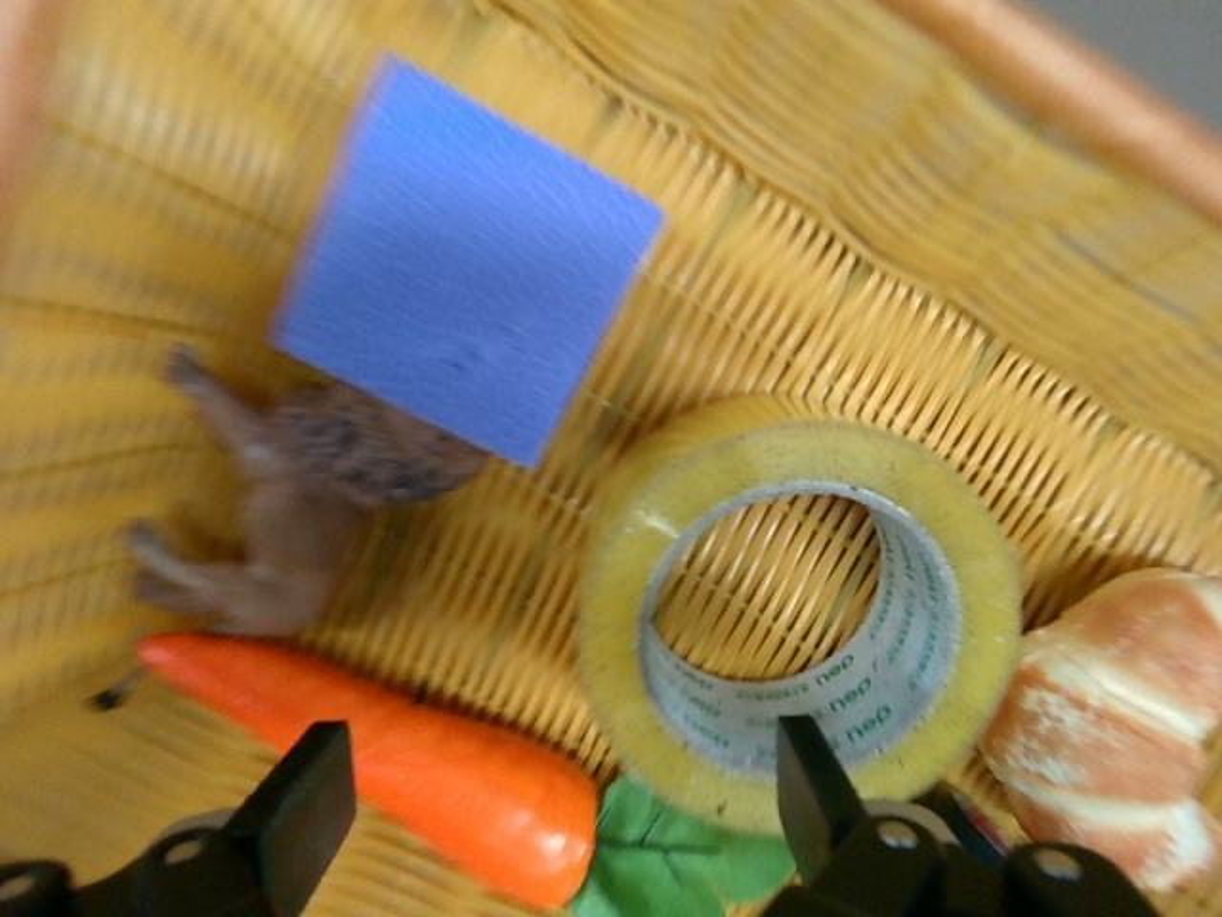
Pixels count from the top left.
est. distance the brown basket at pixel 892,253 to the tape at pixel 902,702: 12.3 centimetres.
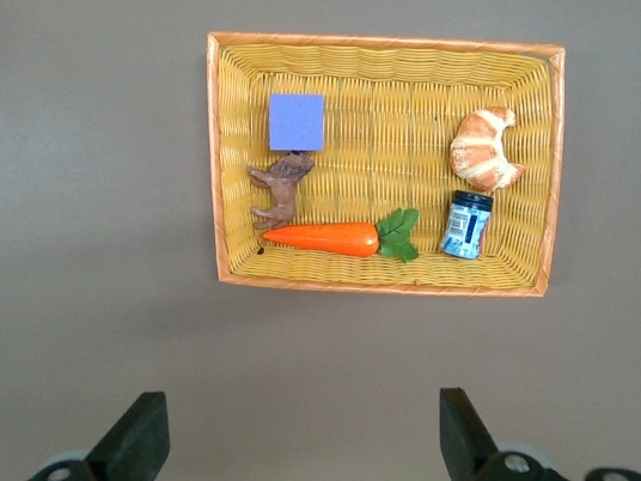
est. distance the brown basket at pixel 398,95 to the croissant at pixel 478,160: 12.6 centimetres.
